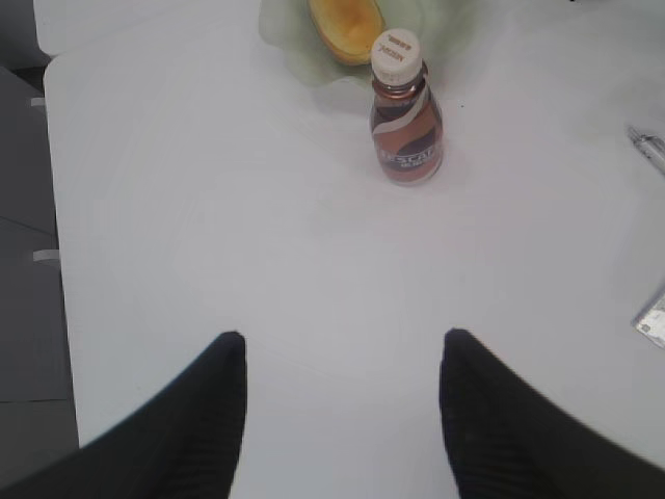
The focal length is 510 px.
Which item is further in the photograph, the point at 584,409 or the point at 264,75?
the point at 264,75

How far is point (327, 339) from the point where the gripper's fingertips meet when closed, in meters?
0.33

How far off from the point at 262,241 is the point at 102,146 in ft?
0.72

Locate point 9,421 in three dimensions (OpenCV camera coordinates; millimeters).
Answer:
(-668, 392, 1063)

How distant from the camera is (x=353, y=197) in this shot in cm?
47.6

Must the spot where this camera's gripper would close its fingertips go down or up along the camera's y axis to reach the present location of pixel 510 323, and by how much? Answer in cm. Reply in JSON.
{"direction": "down", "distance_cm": 4.3}

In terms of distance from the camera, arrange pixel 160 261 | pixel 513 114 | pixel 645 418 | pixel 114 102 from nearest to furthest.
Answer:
pixel 645 418
pixel 513 114
pixel 160 261
pixel 114 102

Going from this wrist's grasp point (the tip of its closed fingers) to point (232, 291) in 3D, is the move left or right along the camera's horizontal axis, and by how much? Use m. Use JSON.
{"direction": "left", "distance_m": 0.096}

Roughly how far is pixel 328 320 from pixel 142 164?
0.853 ft

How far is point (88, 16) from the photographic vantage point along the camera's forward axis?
61.2 centimetres

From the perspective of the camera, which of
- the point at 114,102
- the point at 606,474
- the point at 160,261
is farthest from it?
the point at 114,102

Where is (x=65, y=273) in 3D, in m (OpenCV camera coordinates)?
(-0.270, 0.042, 0.520)

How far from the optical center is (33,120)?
4.485ft

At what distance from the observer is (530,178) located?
1.464 ft

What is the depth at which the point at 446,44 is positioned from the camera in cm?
49.4

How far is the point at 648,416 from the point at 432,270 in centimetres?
18.9

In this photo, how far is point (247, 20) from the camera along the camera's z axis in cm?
56.0

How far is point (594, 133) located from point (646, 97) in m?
0.05

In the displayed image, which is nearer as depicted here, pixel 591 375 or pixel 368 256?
pixel 591 375

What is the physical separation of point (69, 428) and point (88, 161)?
0.94m

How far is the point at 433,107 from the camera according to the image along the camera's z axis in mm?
379

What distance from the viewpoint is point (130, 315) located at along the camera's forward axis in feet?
1.61

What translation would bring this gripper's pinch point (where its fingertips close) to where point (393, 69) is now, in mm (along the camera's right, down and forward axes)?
(35, -133, 197)

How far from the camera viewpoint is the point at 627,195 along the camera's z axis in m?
0.42

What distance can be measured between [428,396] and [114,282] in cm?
31.7

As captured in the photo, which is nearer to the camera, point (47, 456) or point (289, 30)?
point (289, 30)

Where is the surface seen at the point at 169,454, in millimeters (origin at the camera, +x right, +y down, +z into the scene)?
(-23, 31, 72)
